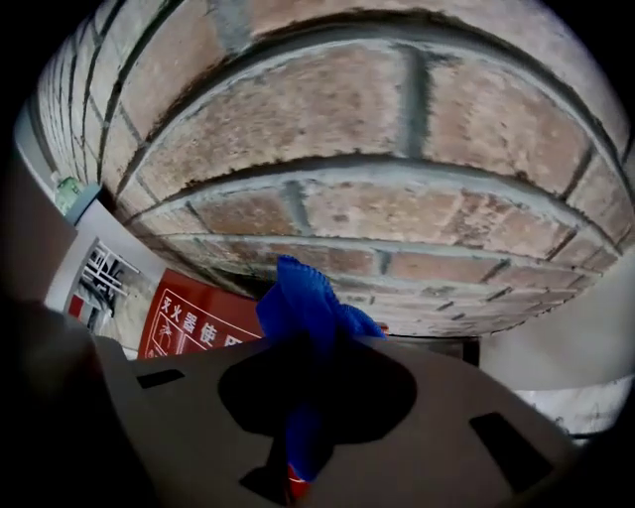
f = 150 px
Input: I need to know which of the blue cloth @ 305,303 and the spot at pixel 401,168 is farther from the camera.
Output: blue cloth @ 305,303
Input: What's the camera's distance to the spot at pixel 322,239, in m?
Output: 0.12
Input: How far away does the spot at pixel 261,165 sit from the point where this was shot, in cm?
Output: 8
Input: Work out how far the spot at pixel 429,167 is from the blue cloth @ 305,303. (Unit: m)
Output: 0.11
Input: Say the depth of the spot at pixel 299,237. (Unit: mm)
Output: 128
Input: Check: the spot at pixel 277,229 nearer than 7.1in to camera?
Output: Yes.
